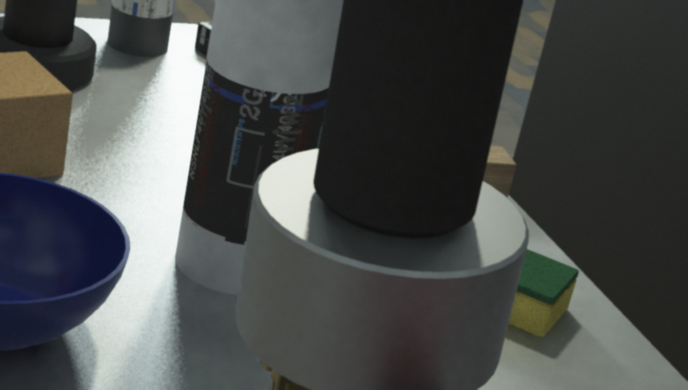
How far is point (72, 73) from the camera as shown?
122.9 centimetres

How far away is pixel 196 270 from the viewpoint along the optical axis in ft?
3.22

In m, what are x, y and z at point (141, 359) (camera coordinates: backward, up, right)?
(-0.885, -0.104, -0.128)

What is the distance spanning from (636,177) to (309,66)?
2.141 ft

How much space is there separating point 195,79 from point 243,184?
1.314 ft

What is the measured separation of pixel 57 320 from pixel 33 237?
0.13m

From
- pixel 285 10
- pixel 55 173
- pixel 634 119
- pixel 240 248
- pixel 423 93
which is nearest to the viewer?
pixel 423 93

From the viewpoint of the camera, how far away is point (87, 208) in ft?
3.06

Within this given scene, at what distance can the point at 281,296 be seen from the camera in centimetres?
34.0

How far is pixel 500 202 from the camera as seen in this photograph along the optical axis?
0.37 m

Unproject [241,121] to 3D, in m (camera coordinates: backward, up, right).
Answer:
(-0.924, 0.049, -0.068)

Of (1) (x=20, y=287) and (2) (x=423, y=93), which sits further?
(1) (x=20, y=287)

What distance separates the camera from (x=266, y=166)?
93.7cm

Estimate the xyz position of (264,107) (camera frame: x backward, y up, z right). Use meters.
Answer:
(-0.918, 0.057, -0.053)

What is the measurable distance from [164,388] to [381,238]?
0.55m

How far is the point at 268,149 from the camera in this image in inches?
36.69

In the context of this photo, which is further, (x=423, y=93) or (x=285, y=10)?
(x=285, y=10)

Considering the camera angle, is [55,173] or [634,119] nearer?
[55,173]

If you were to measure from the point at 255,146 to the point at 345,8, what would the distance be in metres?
0.60

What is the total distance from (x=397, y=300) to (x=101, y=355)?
581 millimetres

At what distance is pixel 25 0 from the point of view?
3.956ft

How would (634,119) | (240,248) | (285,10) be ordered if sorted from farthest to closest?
(634,119) → (240,248) → (285,10)

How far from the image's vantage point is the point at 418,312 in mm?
331
